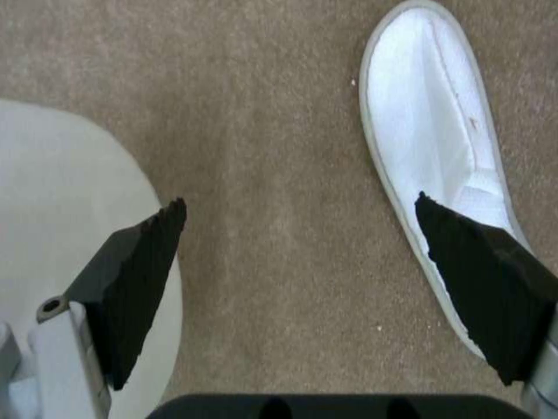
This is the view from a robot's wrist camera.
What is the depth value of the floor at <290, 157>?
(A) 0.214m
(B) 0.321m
(B)
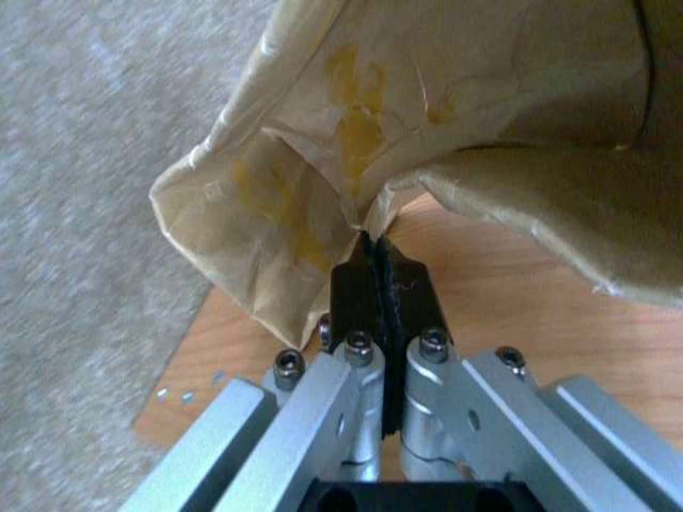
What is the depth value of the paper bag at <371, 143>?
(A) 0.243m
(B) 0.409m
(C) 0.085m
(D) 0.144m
(D)
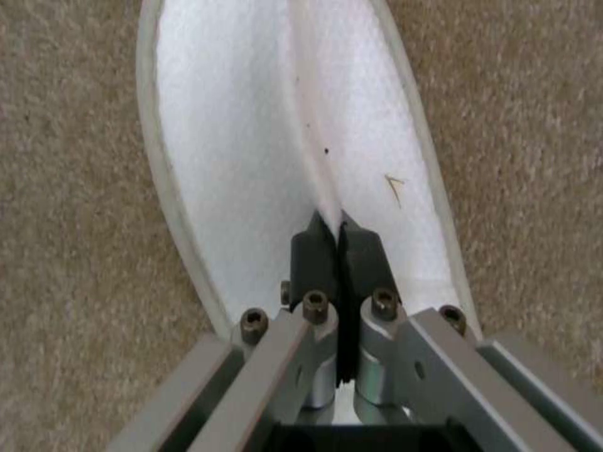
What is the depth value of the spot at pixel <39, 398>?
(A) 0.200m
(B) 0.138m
(B)
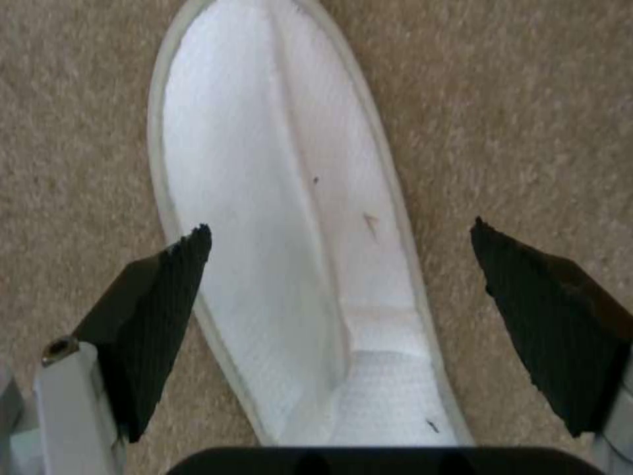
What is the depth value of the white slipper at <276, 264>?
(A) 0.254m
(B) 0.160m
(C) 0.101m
(B)
